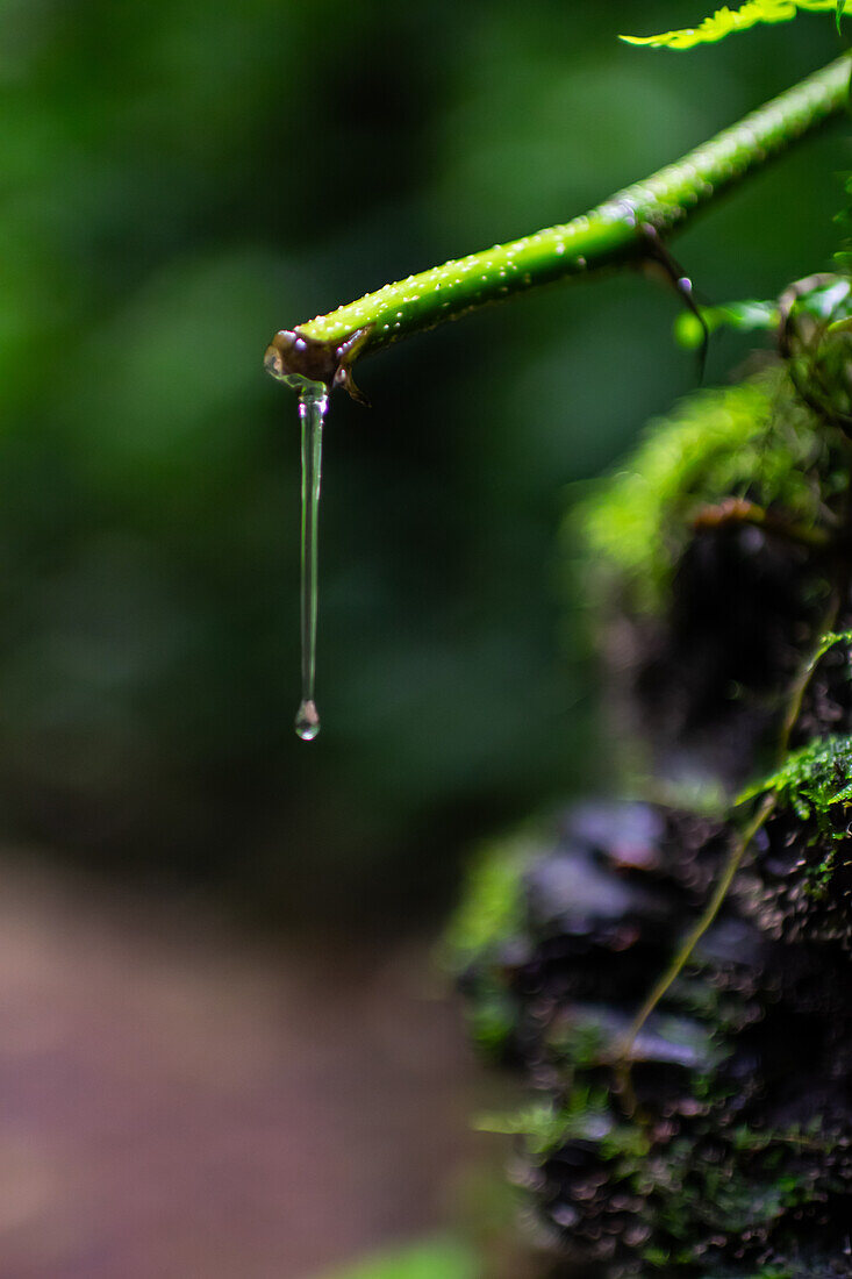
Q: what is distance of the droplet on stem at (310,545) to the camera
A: Approximately 24.0 centimeters
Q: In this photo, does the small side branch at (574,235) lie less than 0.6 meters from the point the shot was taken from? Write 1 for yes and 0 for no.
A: 1
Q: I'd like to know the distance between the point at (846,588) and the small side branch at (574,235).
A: Approximately 8.2 centimeters
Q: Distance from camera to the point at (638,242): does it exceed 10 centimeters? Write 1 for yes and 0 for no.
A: 1
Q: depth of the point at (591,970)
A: Approximately 27.4 centimeters
